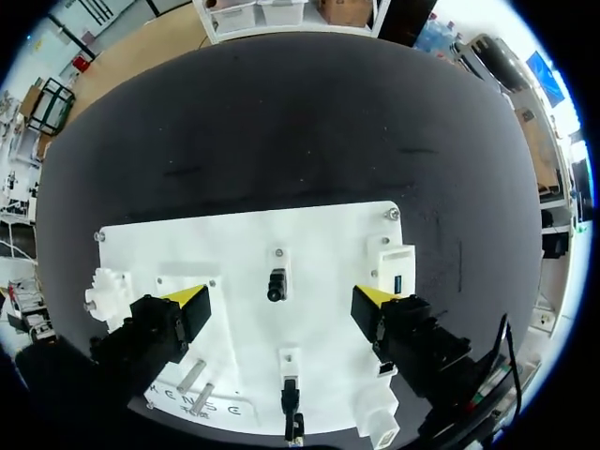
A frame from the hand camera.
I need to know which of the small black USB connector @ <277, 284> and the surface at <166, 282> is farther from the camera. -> Looks like the surface at <166, 282>.
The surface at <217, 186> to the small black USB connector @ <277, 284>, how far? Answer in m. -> Around 0.096 m.
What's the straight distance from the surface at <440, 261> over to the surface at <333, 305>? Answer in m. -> They're about 0.111 m apart.
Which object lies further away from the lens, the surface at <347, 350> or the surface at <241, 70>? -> The surface at <241, 70> is more distant.
